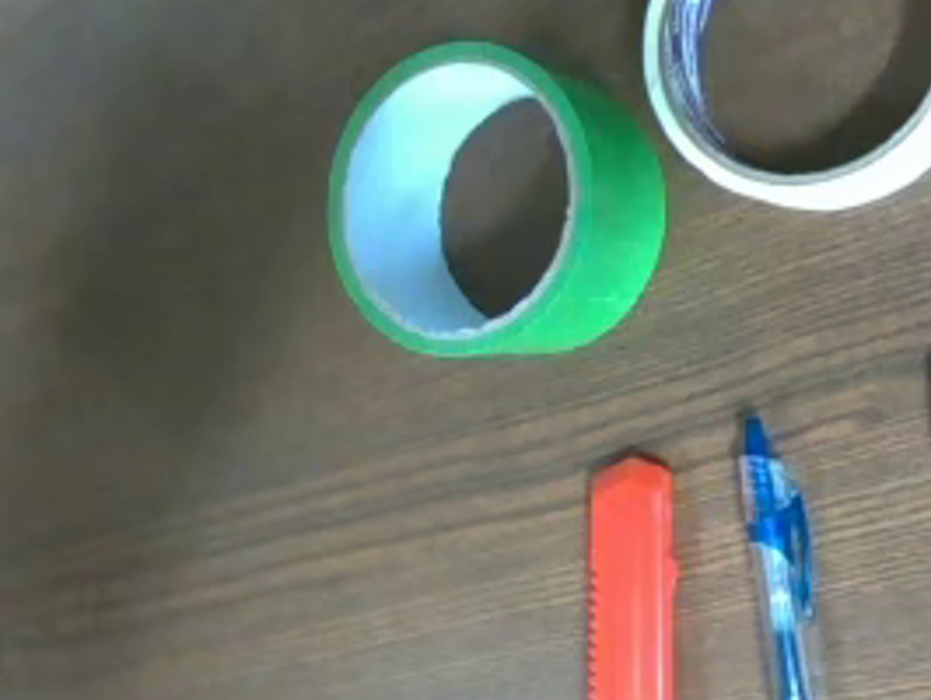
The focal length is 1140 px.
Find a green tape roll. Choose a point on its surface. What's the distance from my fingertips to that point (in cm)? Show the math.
Where the fingertips would meet: at (533, 612), depth ≈ 9.5 cm
Green tape roll: at (463, 78), depth ≈ 34.0 cm
Ahead = object depth - fingertip depth = 34.0 - 9.5 = 24.5 cm
Right of the fingertips ≈ -2.1 cm
Down from the fingertips ≈ -7.0 cm
Total distance = √(ahead² + right² + down²) = √(24.5² + (-2.1)² + (-7.0)²) = 25.6 cm
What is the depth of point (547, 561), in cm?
35.1
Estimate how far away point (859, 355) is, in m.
0.311
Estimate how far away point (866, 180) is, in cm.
29.7
